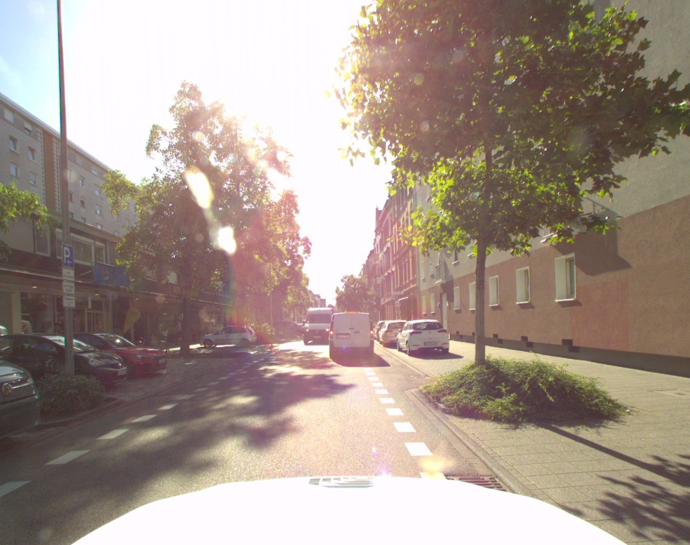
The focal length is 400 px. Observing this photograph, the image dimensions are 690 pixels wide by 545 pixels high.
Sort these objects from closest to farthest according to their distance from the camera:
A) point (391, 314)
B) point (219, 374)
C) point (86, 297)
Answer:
point (219, 374)
point (86, 297)
point (391, 314)

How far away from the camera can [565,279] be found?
43.6 ft

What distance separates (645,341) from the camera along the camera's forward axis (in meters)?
9.43

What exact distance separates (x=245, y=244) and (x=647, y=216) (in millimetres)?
22226

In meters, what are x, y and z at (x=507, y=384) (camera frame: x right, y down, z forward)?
(2.63, 1.81, 6.39)

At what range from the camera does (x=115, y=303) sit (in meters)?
26.0

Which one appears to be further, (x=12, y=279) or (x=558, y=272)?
(x=12, y=279)

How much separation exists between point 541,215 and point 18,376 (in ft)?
26.0

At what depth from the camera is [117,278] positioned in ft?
69.9

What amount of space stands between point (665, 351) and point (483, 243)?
5.61 metres

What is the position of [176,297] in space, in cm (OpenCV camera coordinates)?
(-1474, 220, 3461)

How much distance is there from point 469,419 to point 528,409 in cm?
88

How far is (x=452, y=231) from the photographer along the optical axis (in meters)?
7.42

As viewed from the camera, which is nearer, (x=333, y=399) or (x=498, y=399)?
(x=498, y=399)

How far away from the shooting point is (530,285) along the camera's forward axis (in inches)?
595

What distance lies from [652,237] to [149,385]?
12913 millimetres

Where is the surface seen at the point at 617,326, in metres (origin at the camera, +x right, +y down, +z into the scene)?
(6.99, 1.39, 10.35)

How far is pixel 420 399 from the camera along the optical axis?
7.65 m

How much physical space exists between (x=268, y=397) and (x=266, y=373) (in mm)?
4405

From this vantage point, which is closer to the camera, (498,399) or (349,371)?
(498,399)

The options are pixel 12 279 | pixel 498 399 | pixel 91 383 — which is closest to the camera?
pixel 498 399

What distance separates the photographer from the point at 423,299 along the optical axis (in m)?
33.2

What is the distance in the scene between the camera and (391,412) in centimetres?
651
